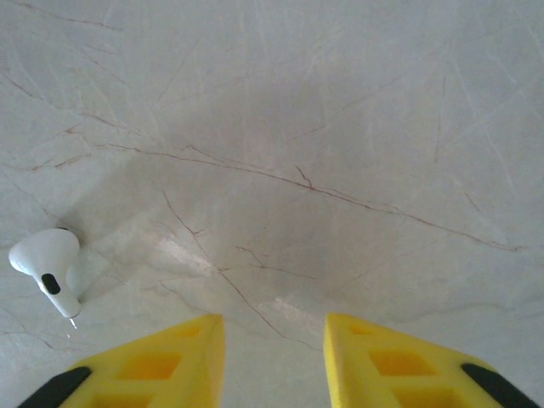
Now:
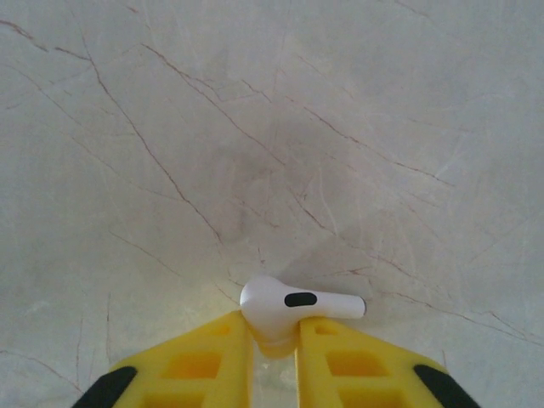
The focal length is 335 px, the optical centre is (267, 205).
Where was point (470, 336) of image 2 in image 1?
[181, 172]
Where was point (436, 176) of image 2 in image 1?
[104, 24]
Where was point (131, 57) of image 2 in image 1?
out of view
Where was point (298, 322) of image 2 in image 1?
moved
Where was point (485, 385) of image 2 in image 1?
[208, 217]
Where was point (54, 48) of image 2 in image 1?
out of view
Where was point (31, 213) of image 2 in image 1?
out of view
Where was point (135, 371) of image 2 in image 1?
on the gripper
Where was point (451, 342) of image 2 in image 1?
[167, 182]
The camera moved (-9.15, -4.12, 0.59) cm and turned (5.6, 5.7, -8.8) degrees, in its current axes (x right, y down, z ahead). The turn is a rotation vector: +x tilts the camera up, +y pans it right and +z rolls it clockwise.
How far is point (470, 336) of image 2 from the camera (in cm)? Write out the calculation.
Match in image 1: (181, 172)
Lens distortion: small
With the camera's turn undone = (181, 172) rotated by (-5.6, -5.7, 8.8) degrees = (149, 189)
Shift in x = 149 − 470 = -321 px
Pixels from centre = 149 − 267 = -118 px
Depth = (focal length × move right − pixels from centre × move ahead) / shift = (335 × (-9.15) − (-118) × 0.59) / (-321) = (-3065.25 − (-69.62)) / (-321) = -2995.63 / (-321) = 9.3 cm
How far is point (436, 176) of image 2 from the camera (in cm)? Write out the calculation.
Match in image 1: (104, 24)
Lens distortion: small
With the camera's turn undone = (104, 24) rotated by (-5.6, -5.7, 8.8) degrees = (98, 32)
Shift in x = 98 − 436 = -338 px
Pixels from centre = 98 − 267 = -169 px
Depth = (focal length × move right − pixels from centre × move ahead) / shift = (335 × (-9.15) − (-169) × 0.59) / (-338) = (-3065.25 − (-99.71)) / (-338) = -2965.54 / (-338) = 8.8 cm
